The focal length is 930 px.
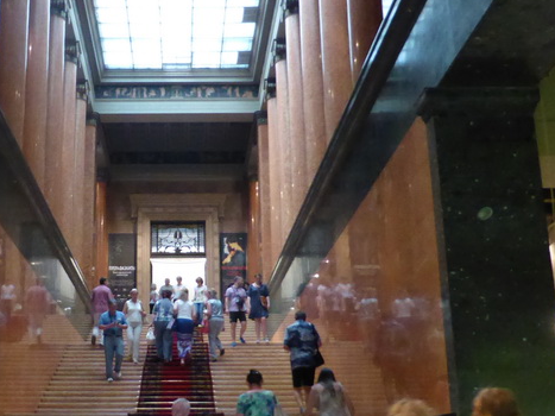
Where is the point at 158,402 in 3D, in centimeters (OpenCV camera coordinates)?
(-157, 258, 1227)

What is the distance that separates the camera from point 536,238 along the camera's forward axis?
7.82 meters

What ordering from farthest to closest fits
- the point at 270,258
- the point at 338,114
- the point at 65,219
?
the point at 270,258
the point at 65,219
the point at 338,114

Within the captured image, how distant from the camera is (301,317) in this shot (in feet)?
36.6

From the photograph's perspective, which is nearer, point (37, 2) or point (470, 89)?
point (470, 89)

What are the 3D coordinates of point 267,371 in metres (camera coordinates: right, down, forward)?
(-0.15, 2.49, 14.31)

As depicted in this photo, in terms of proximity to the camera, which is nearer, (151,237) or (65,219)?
(65,219)

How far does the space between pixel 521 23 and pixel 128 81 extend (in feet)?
66.3

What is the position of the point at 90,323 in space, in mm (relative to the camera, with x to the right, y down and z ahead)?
(-4158, 2589, 20528)

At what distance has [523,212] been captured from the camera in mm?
7873

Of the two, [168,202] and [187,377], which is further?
[168,202]

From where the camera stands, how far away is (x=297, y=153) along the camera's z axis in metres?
18.1

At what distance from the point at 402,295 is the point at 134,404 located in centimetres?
482

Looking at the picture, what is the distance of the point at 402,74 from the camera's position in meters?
9.12

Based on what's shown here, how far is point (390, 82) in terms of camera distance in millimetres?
9629

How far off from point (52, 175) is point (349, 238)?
772cm

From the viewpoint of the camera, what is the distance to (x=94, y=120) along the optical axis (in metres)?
25.5

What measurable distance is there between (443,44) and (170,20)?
15.8 meters

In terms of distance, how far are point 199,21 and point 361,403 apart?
1440cm

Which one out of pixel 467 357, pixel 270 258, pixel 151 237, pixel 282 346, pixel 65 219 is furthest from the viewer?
pixel 151 237

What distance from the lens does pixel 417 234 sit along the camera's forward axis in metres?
8.44

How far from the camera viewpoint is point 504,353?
744 centimetres

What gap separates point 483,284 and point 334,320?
5.36 metres
